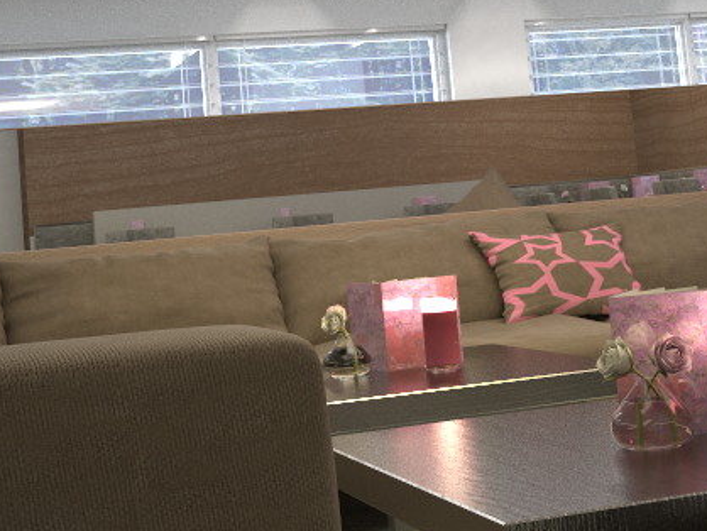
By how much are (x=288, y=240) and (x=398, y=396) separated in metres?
1.57

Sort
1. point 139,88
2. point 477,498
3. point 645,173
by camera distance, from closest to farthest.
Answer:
point 477,498
point 645,173
point 139,88

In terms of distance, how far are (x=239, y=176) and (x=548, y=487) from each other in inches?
106

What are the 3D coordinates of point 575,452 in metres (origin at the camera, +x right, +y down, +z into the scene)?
(0.24, 0.20, 1.68)

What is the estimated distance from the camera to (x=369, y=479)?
173cm

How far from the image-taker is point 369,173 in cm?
419

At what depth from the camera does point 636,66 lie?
462 inches

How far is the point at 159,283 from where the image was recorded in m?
3.70

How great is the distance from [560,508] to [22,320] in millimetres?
2457

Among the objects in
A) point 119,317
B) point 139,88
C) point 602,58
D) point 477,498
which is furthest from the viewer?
point 602,58

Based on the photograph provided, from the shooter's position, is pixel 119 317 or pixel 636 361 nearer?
pixel 636 361

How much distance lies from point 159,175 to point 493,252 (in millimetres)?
915

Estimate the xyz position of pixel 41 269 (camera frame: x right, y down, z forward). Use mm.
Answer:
(-758, 7, 3687)

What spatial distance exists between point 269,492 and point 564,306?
121 inches

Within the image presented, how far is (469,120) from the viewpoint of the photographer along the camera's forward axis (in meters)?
4.28

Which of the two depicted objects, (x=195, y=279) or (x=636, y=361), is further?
(x=195, y=279)

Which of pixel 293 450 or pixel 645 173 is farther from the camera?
pixel 645 173

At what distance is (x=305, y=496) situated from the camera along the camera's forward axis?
2.81 feet

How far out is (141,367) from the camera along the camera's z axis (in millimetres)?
835

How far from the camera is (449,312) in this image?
2.68 metres

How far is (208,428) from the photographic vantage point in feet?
2.74

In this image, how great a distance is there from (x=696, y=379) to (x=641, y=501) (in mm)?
376

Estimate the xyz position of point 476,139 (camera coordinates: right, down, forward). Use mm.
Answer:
(352, -360, 4282)
